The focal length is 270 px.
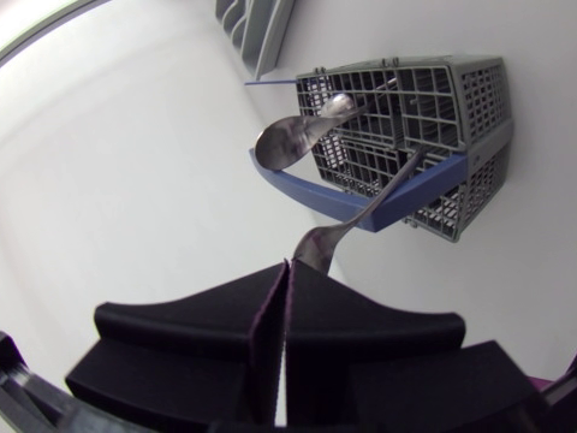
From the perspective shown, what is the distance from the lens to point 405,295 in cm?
54.6

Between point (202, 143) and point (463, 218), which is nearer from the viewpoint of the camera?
point (463, 218)

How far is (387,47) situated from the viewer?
288mm

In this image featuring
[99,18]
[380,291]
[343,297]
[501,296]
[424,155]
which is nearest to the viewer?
[343,297]

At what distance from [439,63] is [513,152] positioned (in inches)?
6.20

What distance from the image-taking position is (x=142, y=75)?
2.481ft

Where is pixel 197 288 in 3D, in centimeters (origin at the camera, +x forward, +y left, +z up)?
(73.5, 26.0, -20.8)

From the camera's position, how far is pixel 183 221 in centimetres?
74.8

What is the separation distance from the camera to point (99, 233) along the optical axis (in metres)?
0.68

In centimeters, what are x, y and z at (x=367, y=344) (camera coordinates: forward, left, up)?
(3.7, -1.2, -2.0)

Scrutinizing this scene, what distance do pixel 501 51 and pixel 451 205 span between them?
165mm

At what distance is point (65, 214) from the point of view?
0.65 metres

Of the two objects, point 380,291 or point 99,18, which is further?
point 99,18

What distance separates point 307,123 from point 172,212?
0.63m

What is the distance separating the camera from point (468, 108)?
0.14m

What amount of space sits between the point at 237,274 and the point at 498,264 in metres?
0.65

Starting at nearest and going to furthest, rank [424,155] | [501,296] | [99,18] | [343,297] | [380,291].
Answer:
[343,297] → [424,155] → [501,296] → [380,291] → [99,18]

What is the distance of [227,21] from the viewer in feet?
1.85

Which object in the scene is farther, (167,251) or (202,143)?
(202,143)

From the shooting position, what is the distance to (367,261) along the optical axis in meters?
0.64

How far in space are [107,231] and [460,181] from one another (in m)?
0.84

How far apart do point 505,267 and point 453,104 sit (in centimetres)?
26.6

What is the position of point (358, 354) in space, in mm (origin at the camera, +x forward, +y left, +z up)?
(38, -11, -22)
